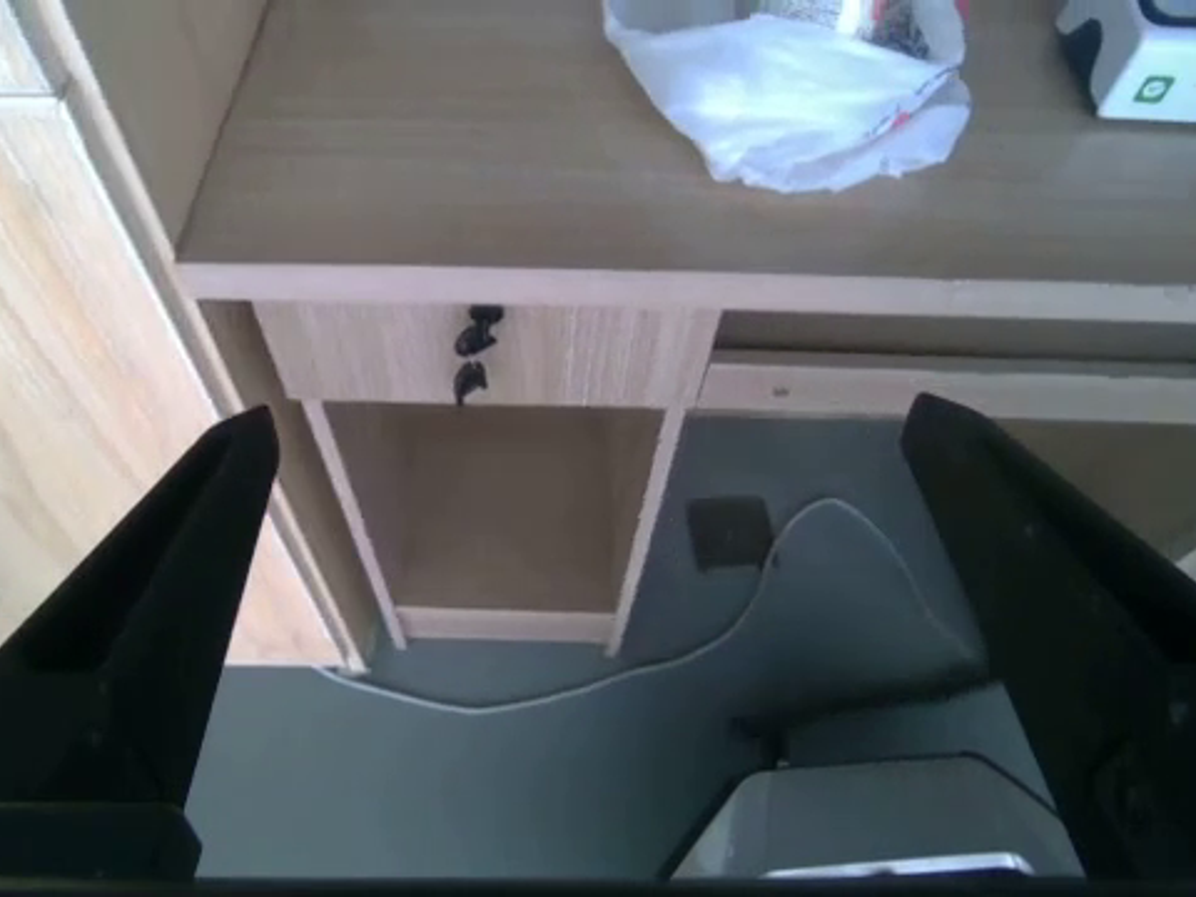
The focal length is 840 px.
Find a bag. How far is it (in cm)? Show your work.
Location: (818, 108)
Opposite edges: (649, 95), (968, 95)
Span in pixels = 968 - 649 = 319 px
True span: about 19.2 cm
Distance = focal length * true span / span in pixels = 840 * 19.2 / 319 = 50.6 cm
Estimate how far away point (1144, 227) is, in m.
0.491
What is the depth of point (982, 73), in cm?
58.1
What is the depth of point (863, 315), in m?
0.551
